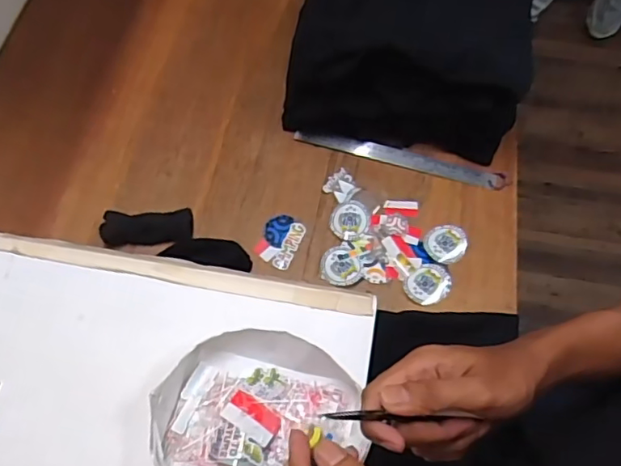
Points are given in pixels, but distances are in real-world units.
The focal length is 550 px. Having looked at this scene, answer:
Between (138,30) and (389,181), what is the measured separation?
0.524 meters

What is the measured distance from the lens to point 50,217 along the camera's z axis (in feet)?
2.719

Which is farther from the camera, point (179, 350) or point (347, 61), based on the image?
point (347, 61)

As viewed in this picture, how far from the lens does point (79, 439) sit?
0.530 meters

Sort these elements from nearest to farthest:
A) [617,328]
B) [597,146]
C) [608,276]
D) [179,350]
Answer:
[617,328], [179,350], [608,276], [597,146]

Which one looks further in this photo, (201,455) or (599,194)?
(599,194)

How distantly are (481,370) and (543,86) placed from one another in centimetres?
184.9

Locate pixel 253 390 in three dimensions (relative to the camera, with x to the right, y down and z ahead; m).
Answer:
(-0.055, 0.155, 0.533)

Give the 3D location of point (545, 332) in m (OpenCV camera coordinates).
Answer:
(0.170, 0.072, 0.381)

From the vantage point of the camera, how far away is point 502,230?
2.701 ft

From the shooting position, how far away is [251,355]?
55.3 centimetres

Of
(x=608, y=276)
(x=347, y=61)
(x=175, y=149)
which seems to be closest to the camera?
(x=347, y=61)

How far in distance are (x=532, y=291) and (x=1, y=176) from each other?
138.6 cm

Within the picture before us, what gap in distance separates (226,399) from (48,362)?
188 mm

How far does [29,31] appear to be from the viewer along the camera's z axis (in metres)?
1.024

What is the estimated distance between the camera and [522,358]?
1.210 feet

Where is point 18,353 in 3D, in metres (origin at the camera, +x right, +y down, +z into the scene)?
(-0.293, 0.123, 0.562)

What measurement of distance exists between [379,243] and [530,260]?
1.017 m

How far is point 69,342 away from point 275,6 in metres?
0.724

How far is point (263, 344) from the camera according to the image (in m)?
0.542

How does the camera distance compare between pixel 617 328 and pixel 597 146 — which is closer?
pixel 617 328

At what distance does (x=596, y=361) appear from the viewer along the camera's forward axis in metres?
0.381

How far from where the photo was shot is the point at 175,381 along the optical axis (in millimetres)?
511
